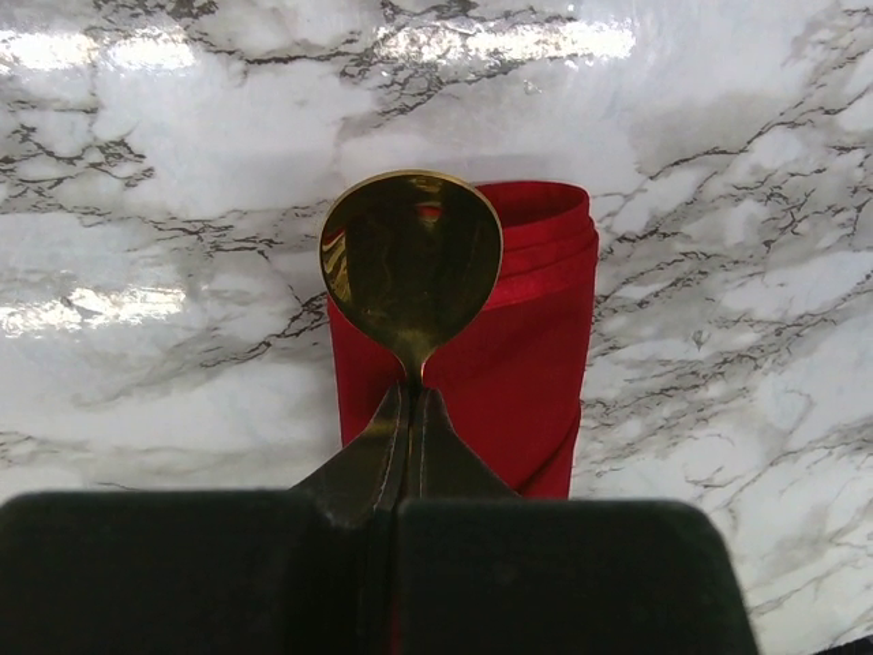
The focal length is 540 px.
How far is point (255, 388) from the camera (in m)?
0.168
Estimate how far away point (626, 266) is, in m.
0.187
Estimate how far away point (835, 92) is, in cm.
17.9
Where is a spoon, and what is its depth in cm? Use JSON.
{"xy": [411, 251], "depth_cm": 12.5}
